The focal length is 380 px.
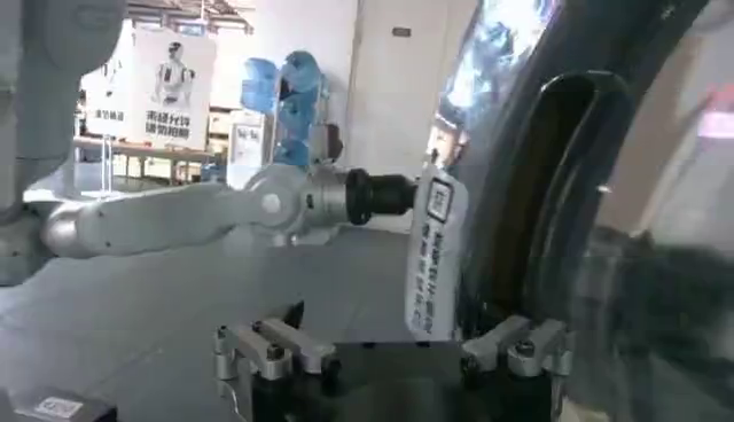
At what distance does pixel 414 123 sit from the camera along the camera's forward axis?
3361 mm

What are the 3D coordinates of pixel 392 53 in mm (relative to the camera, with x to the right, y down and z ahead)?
(185, -1446, 3321)

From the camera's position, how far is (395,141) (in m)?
3.407

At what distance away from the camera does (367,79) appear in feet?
11.085

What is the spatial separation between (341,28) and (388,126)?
3.142ft

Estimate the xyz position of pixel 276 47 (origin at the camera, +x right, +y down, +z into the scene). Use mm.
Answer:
(-854, -1538, 3409)

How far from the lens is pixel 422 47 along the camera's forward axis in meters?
3.272

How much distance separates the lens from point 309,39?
3376 mm

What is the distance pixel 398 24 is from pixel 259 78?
4.340ft

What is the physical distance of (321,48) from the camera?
3372mm

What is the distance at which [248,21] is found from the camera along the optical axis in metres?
3.405

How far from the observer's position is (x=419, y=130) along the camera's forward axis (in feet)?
11.036
